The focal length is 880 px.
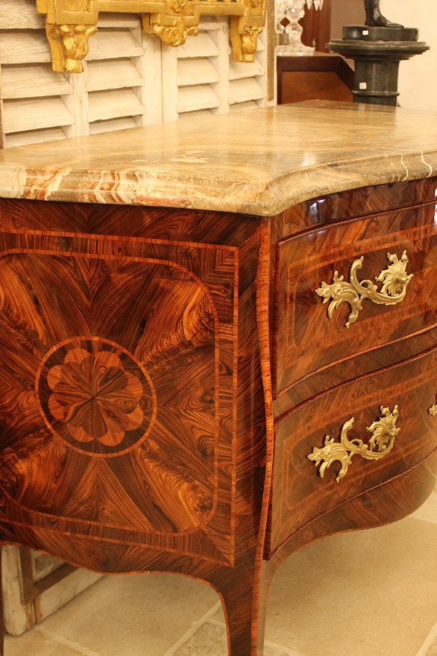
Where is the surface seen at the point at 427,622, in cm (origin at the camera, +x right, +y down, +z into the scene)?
(48, 68, 203)

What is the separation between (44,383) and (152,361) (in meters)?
0.21

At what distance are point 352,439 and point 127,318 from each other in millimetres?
529

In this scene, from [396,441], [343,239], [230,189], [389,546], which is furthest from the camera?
[389,546]

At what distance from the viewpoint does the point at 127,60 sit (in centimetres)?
209

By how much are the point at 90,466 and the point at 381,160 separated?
2.39 ft

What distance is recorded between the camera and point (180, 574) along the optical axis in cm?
153

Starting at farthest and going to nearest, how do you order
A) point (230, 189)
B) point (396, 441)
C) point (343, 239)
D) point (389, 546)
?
point (389, 546), point (396, 441), point (343, 239), point (230, 189)

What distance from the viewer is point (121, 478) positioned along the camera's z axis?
1.50 m

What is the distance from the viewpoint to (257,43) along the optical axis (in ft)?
8.32

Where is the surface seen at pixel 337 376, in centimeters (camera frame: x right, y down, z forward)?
(21, 9, 159)

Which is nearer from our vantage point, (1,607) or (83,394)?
(83,394)

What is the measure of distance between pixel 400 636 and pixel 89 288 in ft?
3.70

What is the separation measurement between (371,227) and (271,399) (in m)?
0.38

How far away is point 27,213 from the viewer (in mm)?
1422

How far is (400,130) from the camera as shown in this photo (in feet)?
6.44

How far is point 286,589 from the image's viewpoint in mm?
2162

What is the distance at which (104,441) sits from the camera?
1489mm

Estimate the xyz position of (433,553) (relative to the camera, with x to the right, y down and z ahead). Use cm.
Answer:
(57, 59, 232)

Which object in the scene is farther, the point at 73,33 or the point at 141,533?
the point at 73,33

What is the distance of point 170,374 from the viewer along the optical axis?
141cm

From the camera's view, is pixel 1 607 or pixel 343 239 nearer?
pixel 343 239

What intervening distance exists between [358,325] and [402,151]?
0.33m
